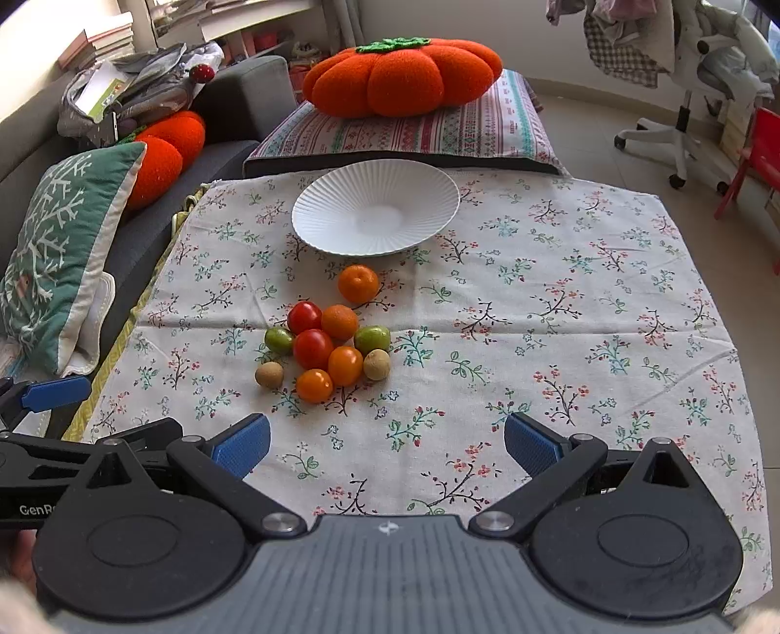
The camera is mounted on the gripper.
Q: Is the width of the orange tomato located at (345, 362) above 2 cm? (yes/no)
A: yes
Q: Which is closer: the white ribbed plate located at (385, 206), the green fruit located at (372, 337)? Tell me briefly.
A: Closer: the green fruit
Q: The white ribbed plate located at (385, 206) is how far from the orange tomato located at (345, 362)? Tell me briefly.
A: Roughly 25.8 cm.
